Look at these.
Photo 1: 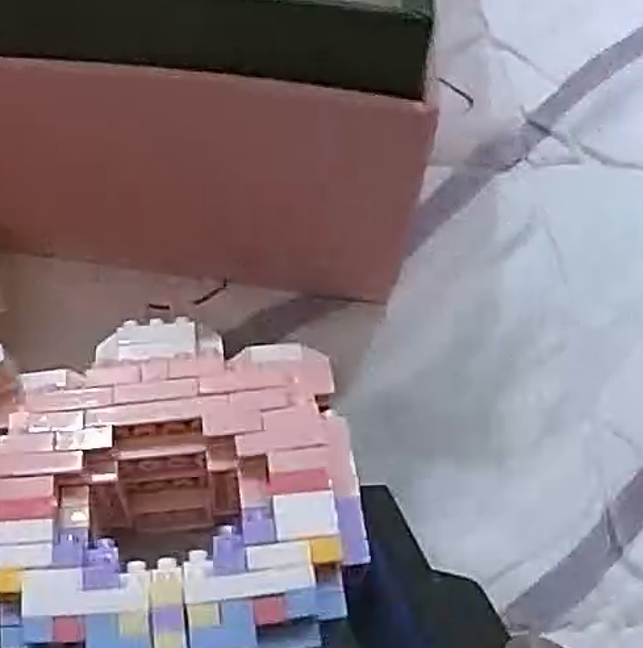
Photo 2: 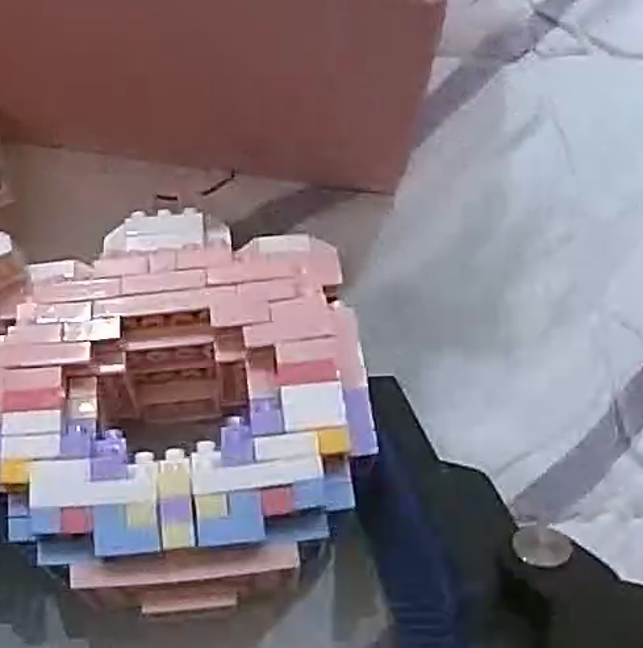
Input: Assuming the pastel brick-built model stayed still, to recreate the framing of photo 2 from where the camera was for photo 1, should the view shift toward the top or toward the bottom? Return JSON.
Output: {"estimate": "toward the bottom"}
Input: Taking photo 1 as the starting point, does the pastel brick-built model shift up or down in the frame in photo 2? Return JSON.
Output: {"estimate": "up"}
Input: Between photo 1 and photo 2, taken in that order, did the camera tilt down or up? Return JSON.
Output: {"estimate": "down"}
